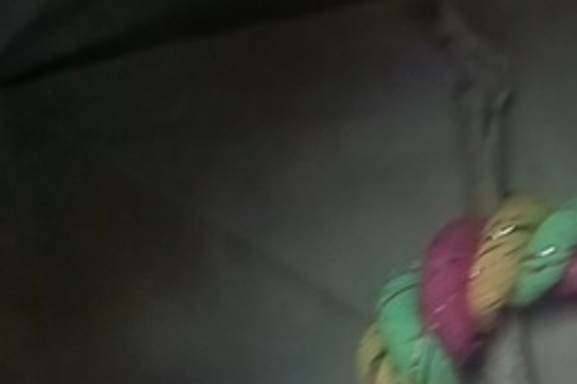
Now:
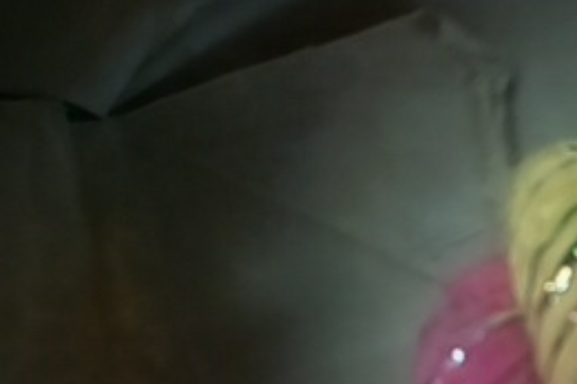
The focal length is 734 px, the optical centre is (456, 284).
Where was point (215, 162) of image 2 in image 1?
[126, 157]
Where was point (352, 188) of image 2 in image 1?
[299, 208]
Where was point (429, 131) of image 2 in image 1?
[403, 147]
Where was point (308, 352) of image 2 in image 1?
out of view
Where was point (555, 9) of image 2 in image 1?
[570, 19]
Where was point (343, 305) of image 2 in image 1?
[272, 355]
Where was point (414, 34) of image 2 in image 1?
[396, 28]
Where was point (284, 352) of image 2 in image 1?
out of view
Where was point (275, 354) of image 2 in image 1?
out of view
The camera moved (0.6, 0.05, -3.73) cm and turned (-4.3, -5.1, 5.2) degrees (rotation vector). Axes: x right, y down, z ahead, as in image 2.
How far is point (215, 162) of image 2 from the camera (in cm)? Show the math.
In image 1: (126, 157)
Lens distortion: small
Corrected for the turn = (126, 157) rotated by (4.3, 5.1, -5.2) degrees = (185, 132)
Shift in x = 185 - 215 = -30 px
Pixels from centre = 185 - 456 = -271 px
Depth = (focal length · move right - pixels from centre · move ahead) / shift = (734 · 0.6 - (-271) · (-3.73)) / (-30) = (440.4 - 1010.83) / (-30) = -570.43 / (-30) = 19.0 cm
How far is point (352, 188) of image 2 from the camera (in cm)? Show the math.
In image 1: (299, 208)
Lens distortion: small
Corrected for the turn = (299, 208) rotated by (4.3, 5.1, -5.2) degrees = (356, 165)
Shift in y = 165 - 188 = -23 px
Pixels from centre = 165 - 284 = -119 px
Depth = (focal length · move down - pixels from centre · move ahead) / shift = (734 · 0.05 - (-119) · (-3.73)) / (-23) = (36.7 - 443.87) / (-23) = -407.17 / (-23) = 17.7 cm
